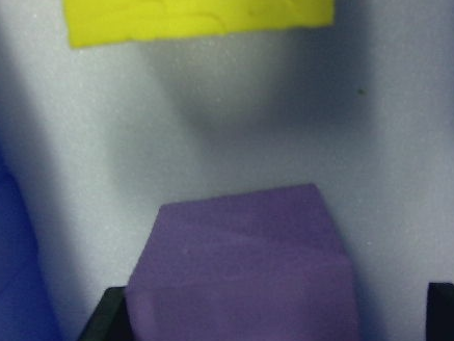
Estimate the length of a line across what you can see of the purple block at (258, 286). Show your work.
True size ≈ 5.8 cm
Opposite edges: (128, 301), (353, 276)
Size in the image = √((353 - 128)² + (301 - 276)²) = 226 px
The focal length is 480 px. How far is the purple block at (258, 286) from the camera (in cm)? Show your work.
Depth = focal length × true size / size in the image = 480 × 5.8 / 226 = 12.3 cm
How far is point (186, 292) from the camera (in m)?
0.124
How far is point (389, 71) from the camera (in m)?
0.170
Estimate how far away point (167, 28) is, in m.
0.107
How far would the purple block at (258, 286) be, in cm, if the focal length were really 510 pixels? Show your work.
Depth = focal length × true size / size in the image = 510 × 5.8 / 226 = 13.1 cm
